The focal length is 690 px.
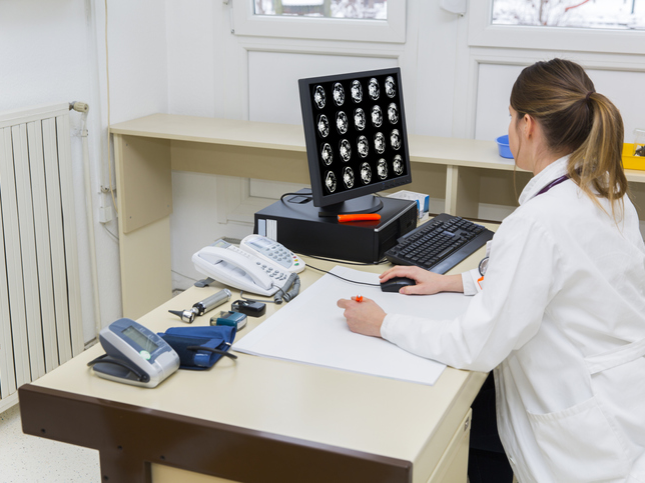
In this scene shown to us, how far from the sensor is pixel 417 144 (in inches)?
96.6

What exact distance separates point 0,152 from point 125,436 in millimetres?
1347

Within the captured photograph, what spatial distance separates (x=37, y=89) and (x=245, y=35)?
865 mm

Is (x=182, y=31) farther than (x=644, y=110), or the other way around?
(x=182, y=31)

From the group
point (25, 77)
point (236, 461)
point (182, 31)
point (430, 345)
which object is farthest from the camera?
point (182, 31)

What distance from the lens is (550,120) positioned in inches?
50.0

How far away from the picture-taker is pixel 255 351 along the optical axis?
129 centimetres

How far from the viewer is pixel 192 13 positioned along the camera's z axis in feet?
9.50

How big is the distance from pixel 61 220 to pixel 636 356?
1930 millimetres

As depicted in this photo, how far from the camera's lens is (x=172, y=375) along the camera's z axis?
121 centimetres

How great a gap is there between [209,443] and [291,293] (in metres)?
0.54

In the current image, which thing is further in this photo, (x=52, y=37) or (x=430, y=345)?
(x=52, y=37)

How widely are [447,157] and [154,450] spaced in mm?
1460

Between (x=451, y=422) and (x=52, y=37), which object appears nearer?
(x=451, y=422)

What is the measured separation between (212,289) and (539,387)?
75 centimetres

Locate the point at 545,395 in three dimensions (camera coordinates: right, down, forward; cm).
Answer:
(40, 28, 124)

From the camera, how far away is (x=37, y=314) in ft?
7.83

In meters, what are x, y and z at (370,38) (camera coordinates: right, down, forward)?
(0.18, -0.78, 2.64)

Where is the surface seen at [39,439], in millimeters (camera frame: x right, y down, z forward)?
(-915, 641, 2260)

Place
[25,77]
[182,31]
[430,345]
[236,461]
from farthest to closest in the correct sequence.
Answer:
[182,31], [25,77], [430,345], [236,461]

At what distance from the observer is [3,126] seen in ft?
6.99

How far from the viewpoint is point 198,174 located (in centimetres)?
308

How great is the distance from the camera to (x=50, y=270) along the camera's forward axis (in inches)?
95.2
